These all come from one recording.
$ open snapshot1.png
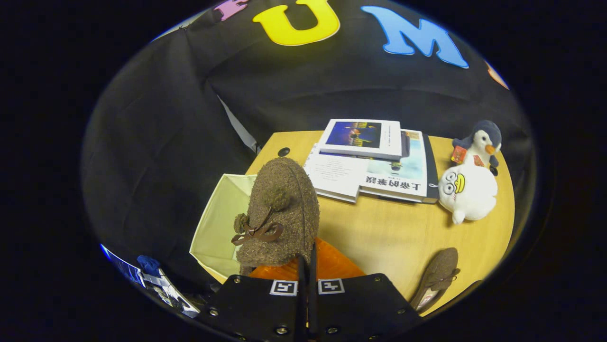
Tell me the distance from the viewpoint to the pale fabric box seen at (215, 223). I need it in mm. 337mm
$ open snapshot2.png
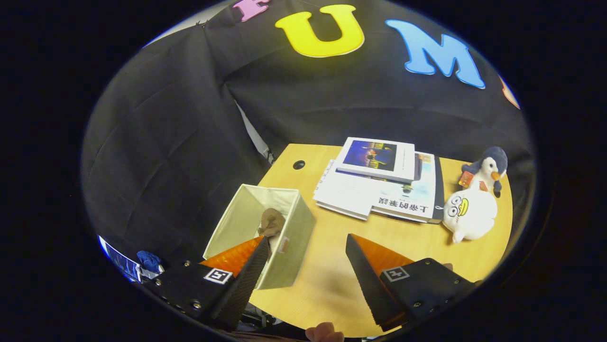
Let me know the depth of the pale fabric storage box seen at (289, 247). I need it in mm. 312mm
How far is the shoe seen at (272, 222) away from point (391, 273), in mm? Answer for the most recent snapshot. 404mm
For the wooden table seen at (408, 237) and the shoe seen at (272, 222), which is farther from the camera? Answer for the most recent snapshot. The shoe
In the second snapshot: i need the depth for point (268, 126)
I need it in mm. 866mm
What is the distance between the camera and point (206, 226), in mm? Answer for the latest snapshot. 807mm
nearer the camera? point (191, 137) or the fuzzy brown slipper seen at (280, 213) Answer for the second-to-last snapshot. The fuzzy brown slipper seen at (280, 213)
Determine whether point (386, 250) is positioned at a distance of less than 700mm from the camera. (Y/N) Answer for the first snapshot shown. Y
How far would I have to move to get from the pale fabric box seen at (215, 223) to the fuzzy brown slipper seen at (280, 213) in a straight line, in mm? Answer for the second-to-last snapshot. 323mm
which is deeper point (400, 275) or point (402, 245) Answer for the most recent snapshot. Point (402, 245)
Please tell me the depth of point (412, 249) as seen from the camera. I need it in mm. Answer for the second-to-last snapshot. 269mm
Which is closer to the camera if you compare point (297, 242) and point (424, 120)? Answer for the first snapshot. Point (297, 242)
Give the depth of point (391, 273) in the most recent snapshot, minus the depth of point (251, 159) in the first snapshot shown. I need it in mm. -1028mm
